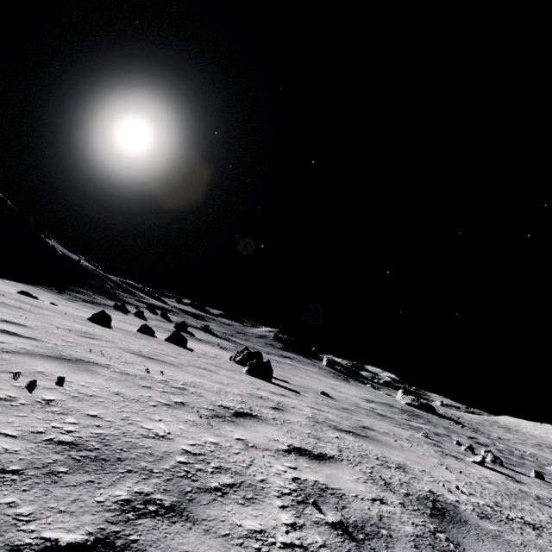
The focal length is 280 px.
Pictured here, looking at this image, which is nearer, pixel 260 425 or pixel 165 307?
pixel 260 425

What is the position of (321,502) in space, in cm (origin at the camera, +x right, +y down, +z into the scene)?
(29, 145, 177)

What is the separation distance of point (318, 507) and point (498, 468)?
27.5ft

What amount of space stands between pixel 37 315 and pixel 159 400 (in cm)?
578

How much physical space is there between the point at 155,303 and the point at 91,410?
69.3m

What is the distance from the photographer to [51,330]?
4977mm

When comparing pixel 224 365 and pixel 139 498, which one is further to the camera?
pixel 224 365

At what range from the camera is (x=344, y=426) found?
17.0 feet

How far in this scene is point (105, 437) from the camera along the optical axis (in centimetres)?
169

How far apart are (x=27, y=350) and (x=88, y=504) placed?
288 centimetres

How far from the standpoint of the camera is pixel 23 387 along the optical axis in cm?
204

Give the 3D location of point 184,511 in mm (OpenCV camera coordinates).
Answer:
(-411, 1057, 1236)

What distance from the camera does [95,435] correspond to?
1.68 meters

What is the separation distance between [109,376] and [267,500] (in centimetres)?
246

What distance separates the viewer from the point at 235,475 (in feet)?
5.73

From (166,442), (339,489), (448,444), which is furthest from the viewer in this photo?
(448,444)

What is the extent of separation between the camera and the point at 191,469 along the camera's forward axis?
1639mm

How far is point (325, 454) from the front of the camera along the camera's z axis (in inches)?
113

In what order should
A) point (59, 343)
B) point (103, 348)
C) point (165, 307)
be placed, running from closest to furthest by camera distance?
point (59, 343) < point (103, 348) < point (165, 307)

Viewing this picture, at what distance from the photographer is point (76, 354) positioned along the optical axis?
3.71 m

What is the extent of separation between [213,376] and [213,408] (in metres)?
2.99

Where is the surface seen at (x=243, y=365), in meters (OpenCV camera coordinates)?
(-1.90, 5.25, 16.22)

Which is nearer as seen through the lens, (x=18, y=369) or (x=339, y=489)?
(x=339, y=489)
